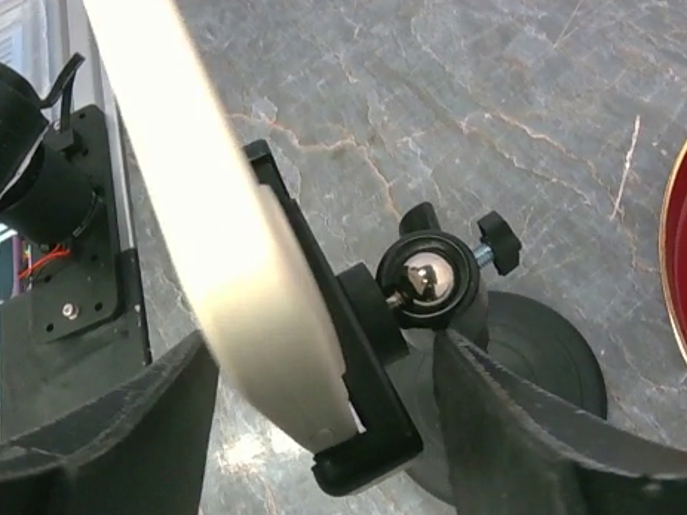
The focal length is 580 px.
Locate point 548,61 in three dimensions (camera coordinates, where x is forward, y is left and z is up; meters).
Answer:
(0.373, -0.131, 0.125)

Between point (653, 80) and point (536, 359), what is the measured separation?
0.19 m

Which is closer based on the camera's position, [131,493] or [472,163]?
[131,493]

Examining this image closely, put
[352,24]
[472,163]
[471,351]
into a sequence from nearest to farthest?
[471,351] → [472,163] → [352,24]

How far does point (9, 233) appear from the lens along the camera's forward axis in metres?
0.46

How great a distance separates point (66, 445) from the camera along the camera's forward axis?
78 millimetres

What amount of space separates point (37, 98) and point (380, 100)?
0.22 metres

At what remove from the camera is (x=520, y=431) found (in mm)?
84

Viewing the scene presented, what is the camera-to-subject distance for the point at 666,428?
10.74 inches

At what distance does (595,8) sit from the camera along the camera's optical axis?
0.38 metres

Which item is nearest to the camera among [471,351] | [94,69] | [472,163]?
[471,351]

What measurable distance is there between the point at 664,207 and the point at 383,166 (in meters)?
0.16

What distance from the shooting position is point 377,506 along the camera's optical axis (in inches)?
11.66

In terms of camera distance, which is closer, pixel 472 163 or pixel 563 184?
pixel 563 184

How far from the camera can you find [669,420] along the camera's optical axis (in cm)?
27.3

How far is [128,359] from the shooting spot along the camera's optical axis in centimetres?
37.3

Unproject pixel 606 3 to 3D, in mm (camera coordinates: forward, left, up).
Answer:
(379, -170, 165)

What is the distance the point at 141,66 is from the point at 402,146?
318 mm

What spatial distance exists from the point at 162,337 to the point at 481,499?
310 mm

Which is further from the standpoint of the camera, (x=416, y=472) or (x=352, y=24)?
(x=352, y=24)

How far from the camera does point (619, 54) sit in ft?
1.18

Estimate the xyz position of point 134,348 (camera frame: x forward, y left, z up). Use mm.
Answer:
(376, 137, -59)

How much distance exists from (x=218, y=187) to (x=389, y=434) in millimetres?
78
